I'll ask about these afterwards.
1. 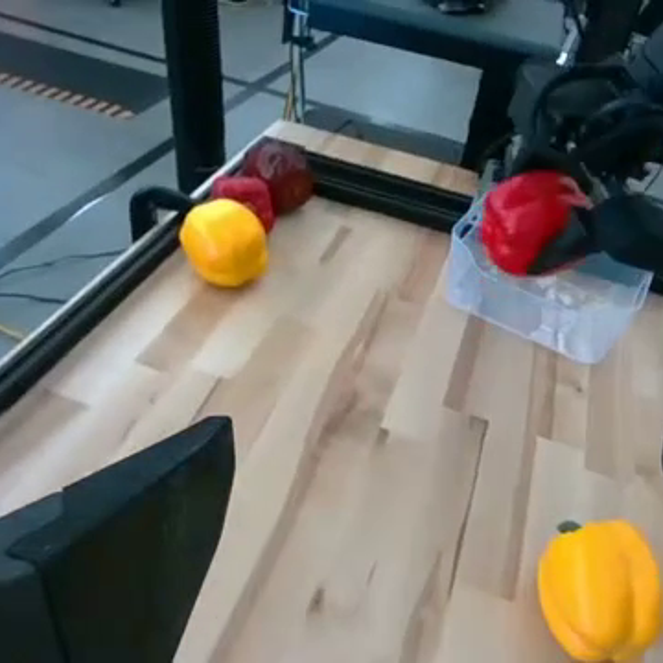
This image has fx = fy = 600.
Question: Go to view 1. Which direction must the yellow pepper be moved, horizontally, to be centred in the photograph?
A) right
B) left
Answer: B)

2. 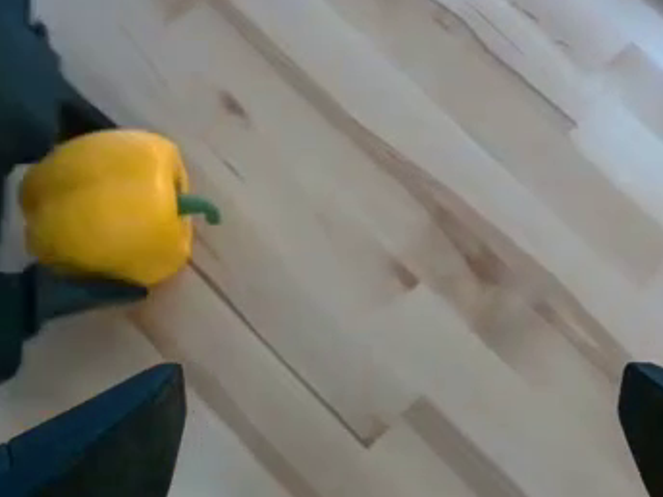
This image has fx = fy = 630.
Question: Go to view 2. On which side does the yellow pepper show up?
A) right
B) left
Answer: B)

